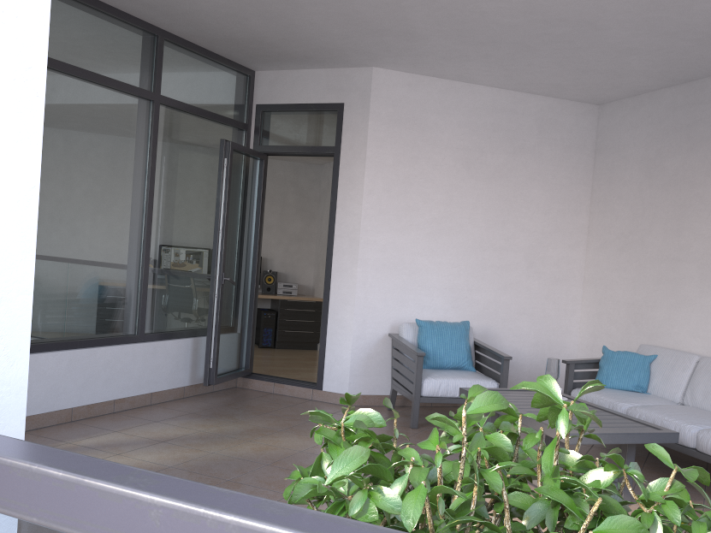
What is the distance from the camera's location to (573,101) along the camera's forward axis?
711 centimetres

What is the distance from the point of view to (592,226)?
281 inches

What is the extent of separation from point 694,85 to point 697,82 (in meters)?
0.04

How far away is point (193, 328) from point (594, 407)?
3.41 meters

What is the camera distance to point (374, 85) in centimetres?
647

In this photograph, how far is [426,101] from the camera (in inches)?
261

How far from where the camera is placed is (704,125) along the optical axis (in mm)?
5892

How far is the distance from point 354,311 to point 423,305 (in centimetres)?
65

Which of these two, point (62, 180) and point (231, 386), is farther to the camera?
point (231, 386)

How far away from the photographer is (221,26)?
5.65 m

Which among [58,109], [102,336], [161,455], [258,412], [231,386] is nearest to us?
[161,455]

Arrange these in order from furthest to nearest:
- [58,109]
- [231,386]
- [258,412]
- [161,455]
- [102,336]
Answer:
[231,386], [258,412], [102,336], [58,109], [161,455]

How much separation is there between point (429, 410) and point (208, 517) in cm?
618

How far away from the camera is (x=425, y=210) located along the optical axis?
667 centimetres

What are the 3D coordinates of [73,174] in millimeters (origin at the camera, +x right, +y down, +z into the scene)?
(-1914, -619, 5216)

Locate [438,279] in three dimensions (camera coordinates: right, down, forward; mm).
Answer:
(739, 115, 6736)

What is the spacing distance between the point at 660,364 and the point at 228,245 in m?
3.61

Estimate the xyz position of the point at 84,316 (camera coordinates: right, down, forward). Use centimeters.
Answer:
(-191, 35, 539)

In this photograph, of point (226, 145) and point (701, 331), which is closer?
point (701, 331)

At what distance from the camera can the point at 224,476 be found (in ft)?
14.0

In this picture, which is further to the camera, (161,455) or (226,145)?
(226,145)

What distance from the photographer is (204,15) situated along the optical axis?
5.43 metres

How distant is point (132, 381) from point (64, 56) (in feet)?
7.79
